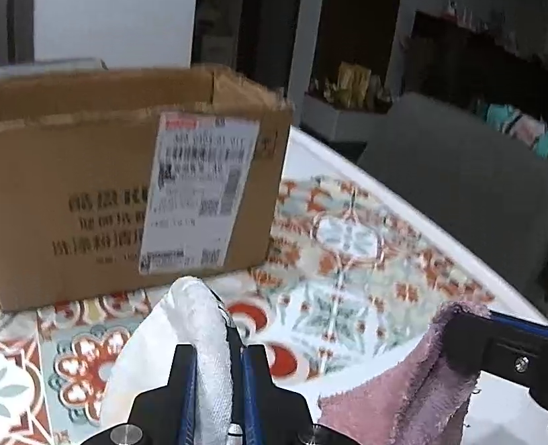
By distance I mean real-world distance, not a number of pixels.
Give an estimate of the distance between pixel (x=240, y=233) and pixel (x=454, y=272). Roughly 24.6 cm in a straight line.
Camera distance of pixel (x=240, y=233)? Somewhere near 33.4 cm.
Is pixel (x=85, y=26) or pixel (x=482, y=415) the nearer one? Pixel (x=482, y=415) is closer.
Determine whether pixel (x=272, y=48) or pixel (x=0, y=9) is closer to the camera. Pixel (x=0, y=9) is closer.
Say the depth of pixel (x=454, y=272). Around 42.1 cm.
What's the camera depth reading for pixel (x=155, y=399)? About 9.5 cm.
